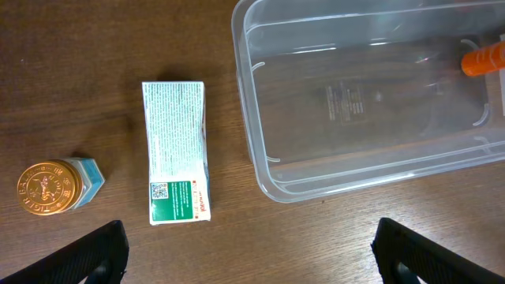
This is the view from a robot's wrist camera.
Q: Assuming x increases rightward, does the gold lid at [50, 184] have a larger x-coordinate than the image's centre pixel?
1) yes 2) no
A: 2)
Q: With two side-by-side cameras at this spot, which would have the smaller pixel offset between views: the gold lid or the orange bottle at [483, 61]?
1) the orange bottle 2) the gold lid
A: 1)
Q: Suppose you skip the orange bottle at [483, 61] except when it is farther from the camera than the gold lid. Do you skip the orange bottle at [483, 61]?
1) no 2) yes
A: 1)
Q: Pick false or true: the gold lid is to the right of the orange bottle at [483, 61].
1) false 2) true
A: 1)
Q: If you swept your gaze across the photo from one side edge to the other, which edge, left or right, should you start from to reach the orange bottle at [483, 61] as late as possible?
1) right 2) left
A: 2)
